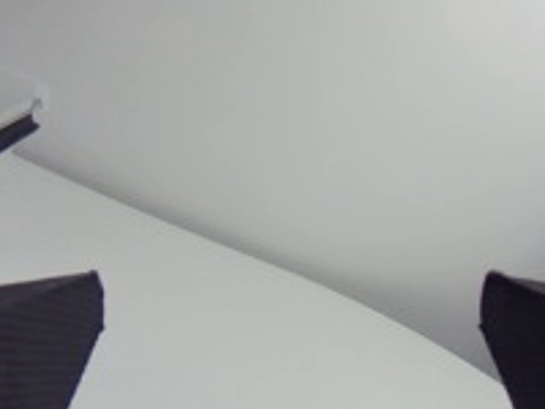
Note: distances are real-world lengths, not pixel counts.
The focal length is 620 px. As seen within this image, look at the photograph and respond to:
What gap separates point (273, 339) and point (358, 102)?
0.331 meters

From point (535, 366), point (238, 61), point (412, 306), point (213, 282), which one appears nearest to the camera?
point (535, 366)

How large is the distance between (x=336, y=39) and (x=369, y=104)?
9.7 centimetres

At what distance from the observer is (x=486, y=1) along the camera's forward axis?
75.7cm

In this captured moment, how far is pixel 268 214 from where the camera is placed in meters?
0.853

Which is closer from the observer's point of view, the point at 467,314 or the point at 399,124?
the point at 399,124

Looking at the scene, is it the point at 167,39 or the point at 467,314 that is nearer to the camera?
the point at 167,39

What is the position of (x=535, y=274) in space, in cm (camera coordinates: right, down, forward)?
(39.7, 11.4, 88.3)

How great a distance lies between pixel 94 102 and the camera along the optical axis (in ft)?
2.641

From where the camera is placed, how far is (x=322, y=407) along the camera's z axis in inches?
22.81

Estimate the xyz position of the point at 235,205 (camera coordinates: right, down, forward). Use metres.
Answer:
(-0.050, 0.002, 0.850)

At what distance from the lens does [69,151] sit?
2.712 ft

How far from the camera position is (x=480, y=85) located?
2.603 ft

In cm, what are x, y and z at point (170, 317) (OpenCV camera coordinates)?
(-10.4, 11.7, 62.2)

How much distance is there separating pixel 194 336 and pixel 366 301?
1.173 feet

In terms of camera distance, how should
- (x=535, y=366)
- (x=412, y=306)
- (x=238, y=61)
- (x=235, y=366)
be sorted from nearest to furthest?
(x=535, y=366) < (x=235, y=366) < (x=238, y=61) < (x=412, y=306)

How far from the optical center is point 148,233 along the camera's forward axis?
78.2 cm

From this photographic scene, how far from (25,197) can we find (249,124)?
30.4 centimetres

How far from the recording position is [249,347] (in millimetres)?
633

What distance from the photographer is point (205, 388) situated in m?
0.535

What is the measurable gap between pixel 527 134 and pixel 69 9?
2.139ft

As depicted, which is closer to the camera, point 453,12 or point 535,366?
point 535,366

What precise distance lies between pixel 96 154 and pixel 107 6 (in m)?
0.200
